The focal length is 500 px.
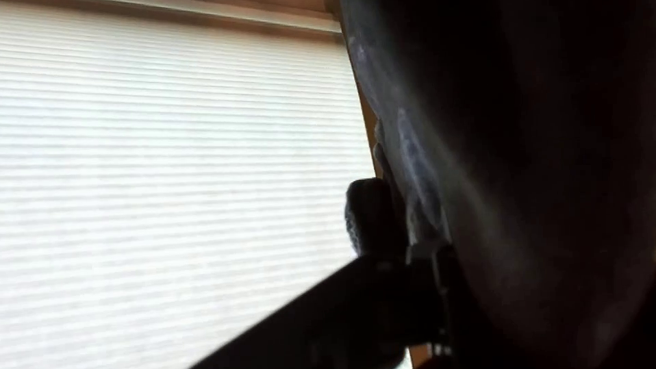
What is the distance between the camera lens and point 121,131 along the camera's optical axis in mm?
1167

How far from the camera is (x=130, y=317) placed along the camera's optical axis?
1041 millimetres

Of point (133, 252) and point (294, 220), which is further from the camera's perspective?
point (294, 220)

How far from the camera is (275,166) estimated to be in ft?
4.171

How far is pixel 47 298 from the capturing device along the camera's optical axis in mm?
1000

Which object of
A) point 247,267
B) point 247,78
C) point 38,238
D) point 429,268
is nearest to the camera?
point 429,268

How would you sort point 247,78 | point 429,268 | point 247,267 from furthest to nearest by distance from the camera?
point 247,78 > point 247,267 > point 429,268

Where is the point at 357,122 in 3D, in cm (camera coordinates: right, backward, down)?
(8.4, -140.1, -17.3)

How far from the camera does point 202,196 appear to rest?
1178 mm

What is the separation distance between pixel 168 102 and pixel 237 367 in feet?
4.009

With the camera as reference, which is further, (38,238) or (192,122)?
(192,122)

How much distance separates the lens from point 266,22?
1.428 m

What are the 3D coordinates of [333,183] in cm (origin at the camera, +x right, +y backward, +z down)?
(1.5, -130.8, -0.2)

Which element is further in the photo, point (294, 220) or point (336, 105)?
point (336, 105)

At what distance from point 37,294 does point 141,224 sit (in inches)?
8.65

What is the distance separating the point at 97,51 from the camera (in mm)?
1220

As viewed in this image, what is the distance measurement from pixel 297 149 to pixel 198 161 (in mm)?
249

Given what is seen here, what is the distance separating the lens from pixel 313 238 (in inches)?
48.79

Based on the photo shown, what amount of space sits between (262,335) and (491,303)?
44mm

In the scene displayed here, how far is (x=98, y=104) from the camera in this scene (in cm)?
117.0

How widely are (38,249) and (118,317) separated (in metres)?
0.198

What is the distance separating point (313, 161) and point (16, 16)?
730 mm

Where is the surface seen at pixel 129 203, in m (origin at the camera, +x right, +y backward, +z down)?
(-0.418, -1.114, 0.040)
